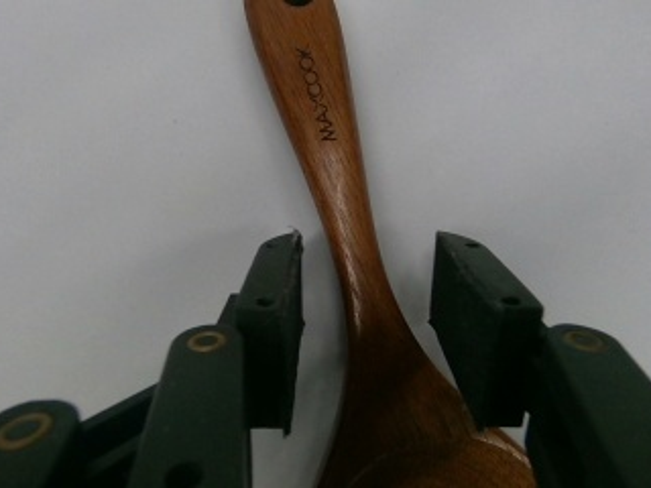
Prompt: please estimate depth for the wooden spoon at 350,253
Report lengths in cm. Roughly is fine. Digits only.
Response: 10

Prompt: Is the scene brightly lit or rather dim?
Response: The scene is rather dim, with soft, muted lighting.

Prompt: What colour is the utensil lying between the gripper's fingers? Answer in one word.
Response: Brown

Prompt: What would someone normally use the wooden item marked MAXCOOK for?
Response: Stirring or serving food

